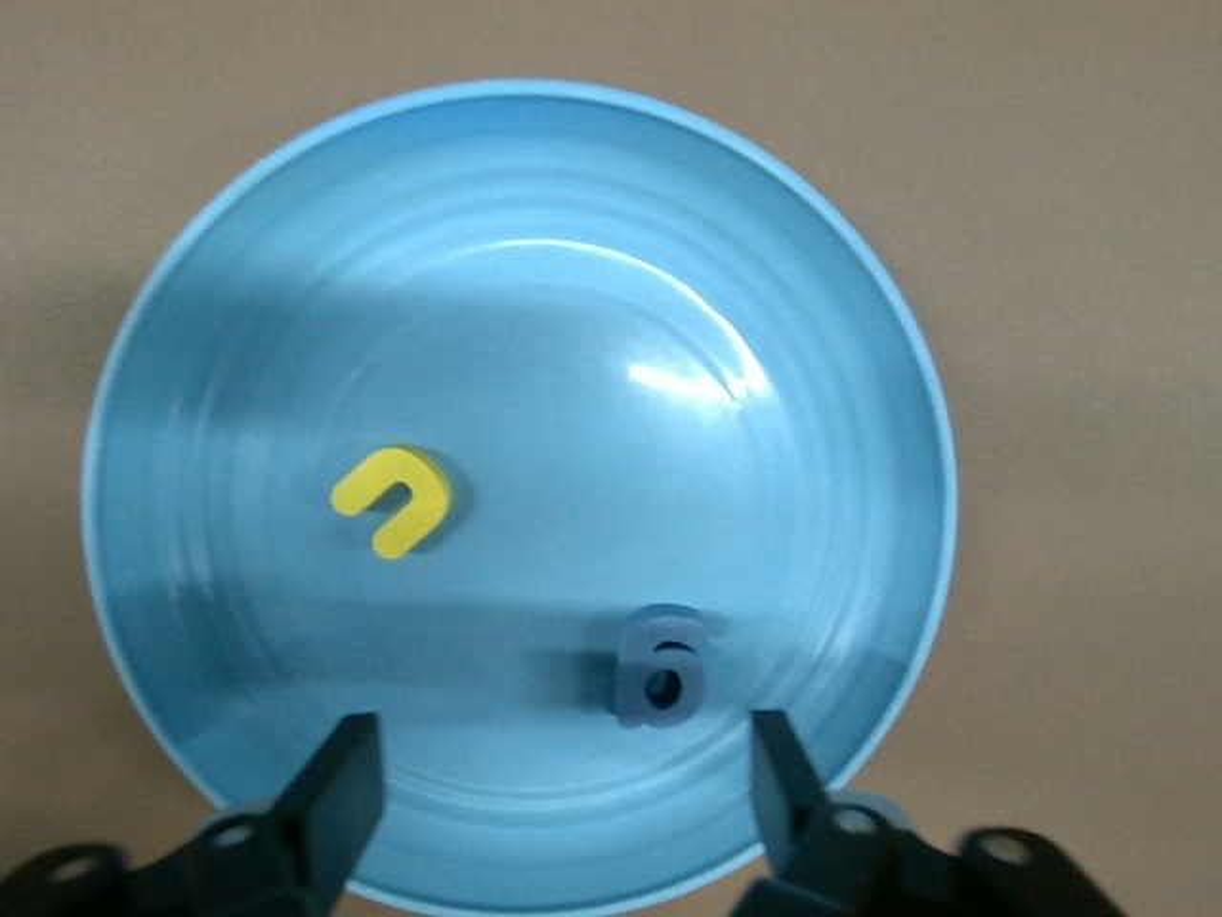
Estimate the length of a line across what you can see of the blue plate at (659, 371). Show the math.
True size ≈ 19.1 cm
Opposite edges: (84, 496), (953, 496)
Apparent size = 953 - 84 = 869 px
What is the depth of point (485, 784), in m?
0.195
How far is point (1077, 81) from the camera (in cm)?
18.0
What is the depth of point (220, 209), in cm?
14.8
